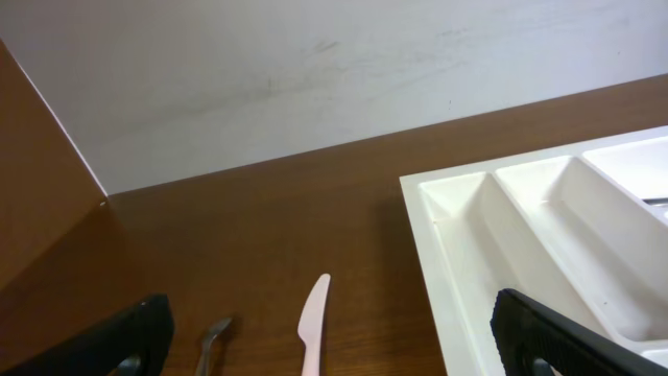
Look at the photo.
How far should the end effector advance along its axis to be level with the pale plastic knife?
137 mm

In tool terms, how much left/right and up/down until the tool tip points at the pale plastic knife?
22 mm to the left, 164 mm down

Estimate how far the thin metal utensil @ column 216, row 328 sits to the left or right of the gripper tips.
108 mm to the left

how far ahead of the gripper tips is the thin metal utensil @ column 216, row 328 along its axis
150 mm

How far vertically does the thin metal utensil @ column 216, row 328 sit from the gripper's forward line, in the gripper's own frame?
178 mm down

